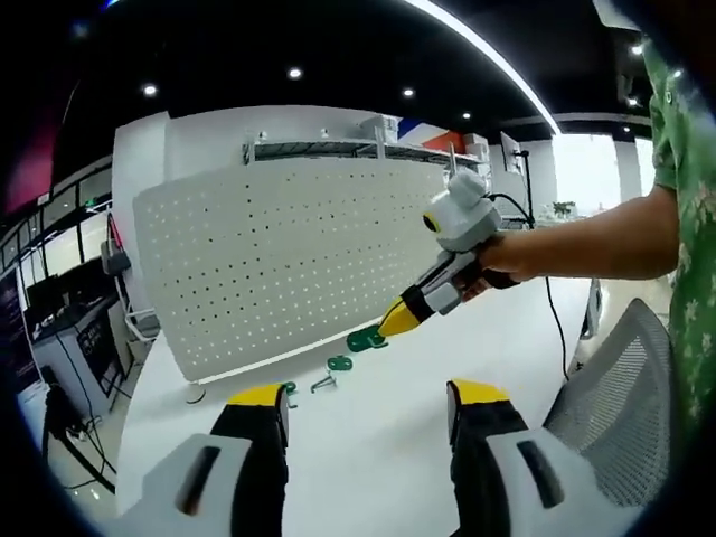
Estimate the distance between the camera and the white table @ (380, 448). [m] No need to be exact. Digits only.
Answer:
0.2
How far is the green hook @ (364, 338) away from the spot at pixel (449, 116) in m? No need to be exact. Digits only.
Answer:
4.9
When you look at this picture and think about how far things are from the camera, which would you say is nearer, the spot at pixel (286, 129) or the white perforated mounting plate @ (291, 257)?
Answer:
white perforated mounting plate @ (291, 257)
Estimate how far the white table @ (380, 448) lies from the spot at pixel (478, 130) in the physical scene. [m] No need to be exact. Digits only.
Answer:
5.8
Between the green hook @ (364, 338) and the spot at pixel (324, 148), what's closest to the camera?
Answer:
green hook @ (364, 338)
At what distance from the camera does the spot at pixel (309, 194) appear in m? No need to be exact. Digits only.
Answer:
0.4
